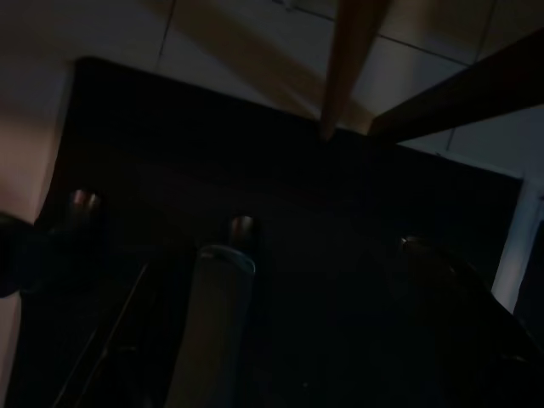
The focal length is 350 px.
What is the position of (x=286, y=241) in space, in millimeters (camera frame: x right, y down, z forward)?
(28, 81, 667)

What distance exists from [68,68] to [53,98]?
0.062 m

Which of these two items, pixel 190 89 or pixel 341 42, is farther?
pixel 190 89

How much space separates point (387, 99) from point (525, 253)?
0.424m

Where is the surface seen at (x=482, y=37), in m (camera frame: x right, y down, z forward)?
(0.417, -0.320, 0.676)

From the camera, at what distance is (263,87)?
652 millimetres

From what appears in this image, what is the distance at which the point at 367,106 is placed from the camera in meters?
0.662

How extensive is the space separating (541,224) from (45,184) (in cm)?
97.9

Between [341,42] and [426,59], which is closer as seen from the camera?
[341,42]

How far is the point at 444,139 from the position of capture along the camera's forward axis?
0.674 meters

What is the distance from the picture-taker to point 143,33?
0.644m

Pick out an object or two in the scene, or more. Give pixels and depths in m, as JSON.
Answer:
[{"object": "table leg", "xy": [348, 60], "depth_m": 0.372}]

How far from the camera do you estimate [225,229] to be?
0.661 metres

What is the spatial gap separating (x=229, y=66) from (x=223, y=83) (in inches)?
1.34

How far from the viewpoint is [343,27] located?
33.3 cm

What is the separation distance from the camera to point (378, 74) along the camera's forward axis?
2.171 ft

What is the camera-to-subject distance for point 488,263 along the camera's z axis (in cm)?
69.4

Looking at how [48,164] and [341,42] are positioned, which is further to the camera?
[48,164]
